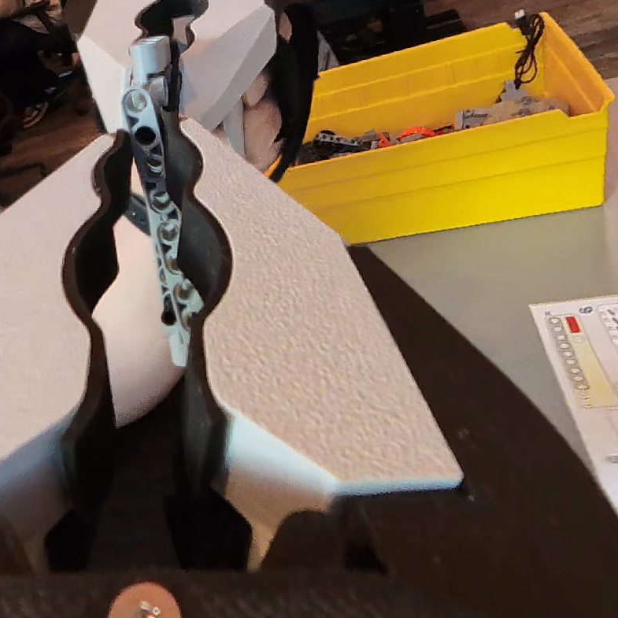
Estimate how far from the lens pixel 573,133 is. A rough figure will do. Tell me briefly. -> Looking through the camera, pixel 573,133 is about 53 cm away.
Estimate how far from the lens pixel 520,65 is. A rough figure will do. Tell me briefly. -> Looking through the camera, pixel 520,65 is about 68 cm away.
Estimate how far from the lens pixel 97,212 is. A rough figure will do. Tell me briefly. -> Looking through the camera, pixel 97,212 is about 10 cm away.
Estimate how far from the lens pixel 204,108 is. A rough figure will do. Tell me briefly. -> Looking through the camera, pixel 204,108 is about 16 cm away.
